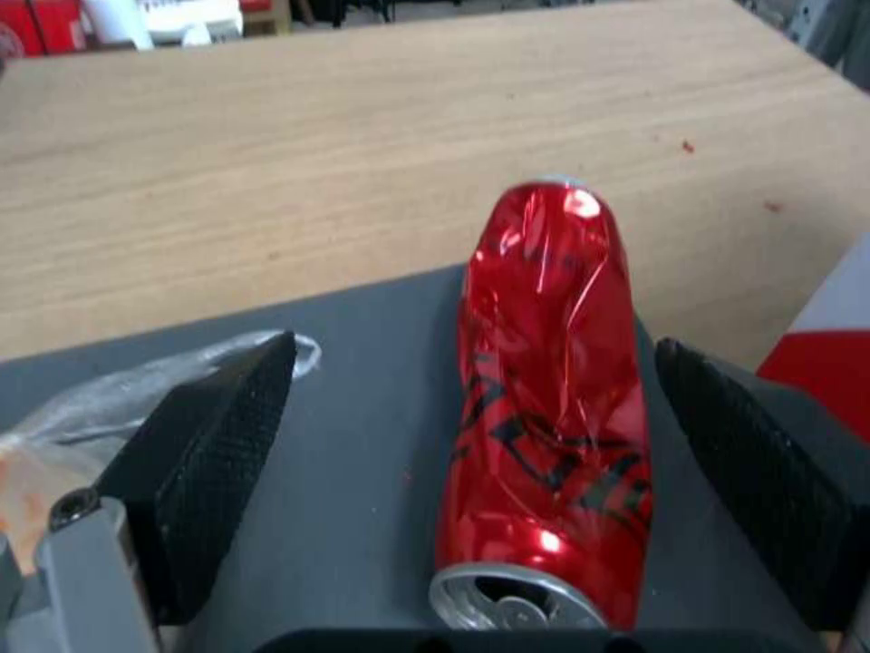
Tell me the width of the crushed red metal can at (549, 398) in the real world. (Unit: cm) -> around 6.5 centimetres
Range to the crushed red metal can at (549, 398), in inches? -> around 5.8 inches
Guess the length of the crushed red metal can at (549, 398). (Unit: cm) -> around 12.1 centimetres
